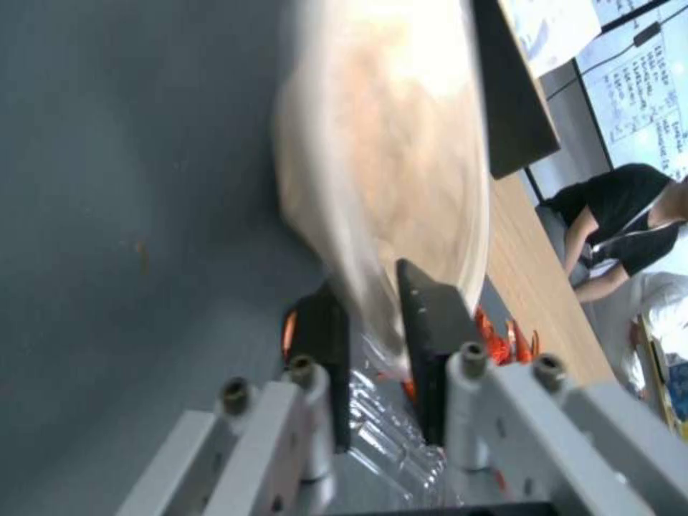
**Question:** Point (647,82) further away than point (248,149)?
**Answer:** yes

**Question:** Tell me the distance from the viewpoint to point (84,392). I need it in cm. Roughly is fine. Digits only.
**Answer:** 11

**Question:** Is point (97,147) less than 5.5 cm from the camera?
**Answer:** no

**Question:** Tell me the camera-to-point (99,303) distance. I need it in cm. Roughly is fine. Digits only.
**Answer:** 12

